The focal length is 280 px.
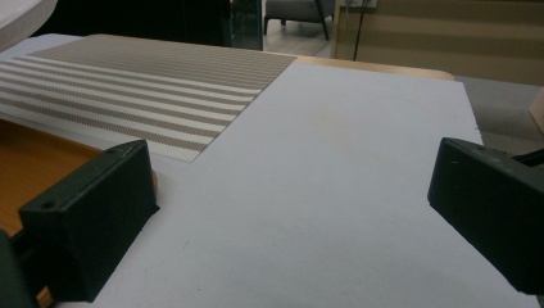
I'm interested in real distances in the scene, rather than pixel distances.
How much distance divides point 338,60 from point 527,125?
1837mm

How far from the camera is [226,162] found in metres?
0.229

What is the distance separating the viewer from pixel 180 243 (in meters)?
0.166

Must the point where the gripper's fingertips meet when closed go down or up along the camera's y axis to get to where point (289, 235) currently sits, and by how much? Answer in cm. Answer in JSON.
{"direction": "down", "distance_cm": 4.3}

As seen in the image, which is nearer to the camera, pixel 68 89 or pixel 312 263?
pixel 312 263

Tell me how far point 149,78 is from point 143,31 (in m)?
1.030

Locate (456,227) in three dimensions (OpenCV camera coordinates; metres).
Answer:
(0.056, 0.022, 0.084)

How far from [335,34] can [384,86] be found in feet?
3.972

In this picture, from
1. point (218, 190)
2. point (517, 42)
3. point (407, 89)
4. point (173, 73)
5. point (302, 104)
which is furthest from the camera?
point (517, 42)

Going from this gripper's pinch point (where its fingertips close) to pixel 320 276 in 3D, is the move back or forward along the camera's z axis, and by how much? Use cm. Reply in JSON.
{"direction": "forward", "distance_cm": 3.4}

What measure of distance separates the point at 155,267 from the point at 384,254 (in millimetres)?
128

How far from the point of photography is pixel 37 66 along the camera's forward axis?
43.5cm

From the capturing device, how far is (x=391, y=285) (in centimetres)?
14.2

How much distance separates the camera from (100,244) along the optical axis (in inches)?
2.58

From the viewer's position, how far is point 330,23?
10.958 feet

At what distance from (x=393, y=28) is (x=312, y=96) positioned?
1.248 metres

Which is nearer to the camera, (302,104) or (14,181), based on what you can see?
(14,181)

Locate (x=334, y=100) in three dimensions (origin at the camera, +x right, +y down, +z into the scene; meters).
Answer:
(0.071, -0.061, 0.318)

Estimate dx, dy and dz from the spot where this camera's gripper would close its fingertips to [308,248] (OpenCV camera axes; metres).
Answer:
(0.013, 0.048, 0.049)

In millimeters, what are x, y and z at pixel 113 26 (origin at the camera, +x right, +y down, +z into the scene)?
(-623, -503, 1092)

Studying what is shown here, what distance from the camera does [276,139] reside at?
0.837 ft

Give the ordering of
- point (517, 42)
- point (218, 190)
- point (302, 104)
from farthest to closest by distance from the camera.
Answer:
point (517, 42) → point (302, 104) → point (218, 190)

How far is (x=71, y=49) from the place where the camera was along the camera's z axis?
510mm

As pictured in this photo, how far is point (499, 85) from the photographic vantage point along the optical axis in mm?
2137

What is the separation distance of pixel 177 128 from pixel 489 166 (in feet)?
0.825

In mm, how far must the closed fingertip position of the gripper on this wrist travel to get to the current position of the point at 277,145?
136
